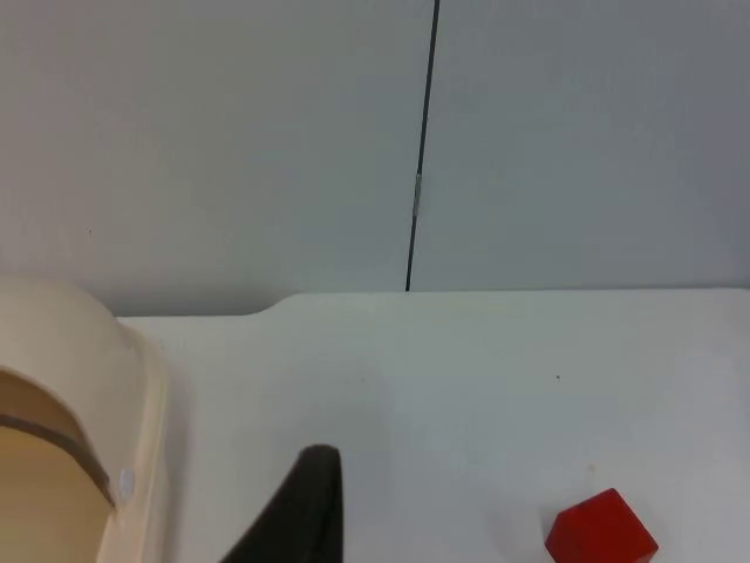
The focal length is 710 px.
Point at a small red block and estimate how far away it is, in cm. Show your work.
Position in the image: (600, 531)
Edge pixels: (552, 525), (643, 525)
Span in the image = 643 - 552 = 91 px
True span ~ 6.0 cm
Depth = focal length * true span / span in the image = 710 * 6.0 / 91 = 46.8 cm
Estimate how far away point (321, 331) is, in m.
0.67
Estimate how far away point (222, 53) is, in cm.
51.3
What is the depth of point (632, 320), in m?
0.70
